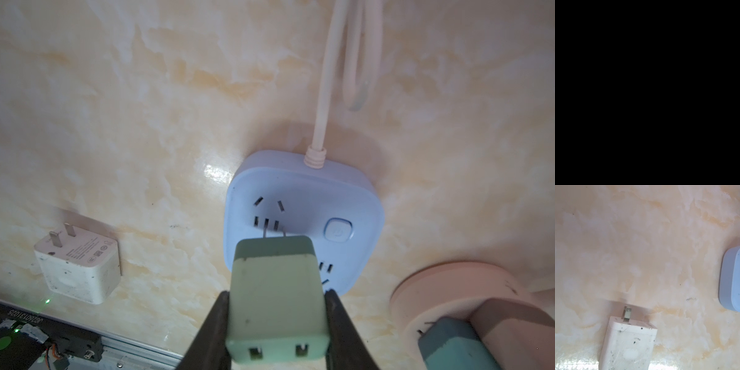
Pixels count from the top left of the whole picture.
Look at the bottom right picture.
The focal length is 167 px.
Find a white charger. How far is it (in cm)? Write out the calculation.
Position in the image: (628, 345)
Edge pixels: (604, 338), (652, 351)
Apparent span = sqrt((652 - 604)^2 + (351 - 338)^2) = 50 px
True span ≈ 5.5 cm
Depth = focal length * true span / apparent span = 167 * 5.5 / 50 = 18.4 cm
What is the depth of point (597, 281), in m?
0.193
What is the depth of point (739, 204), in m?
0.278
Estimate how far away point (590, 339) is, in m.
0.194
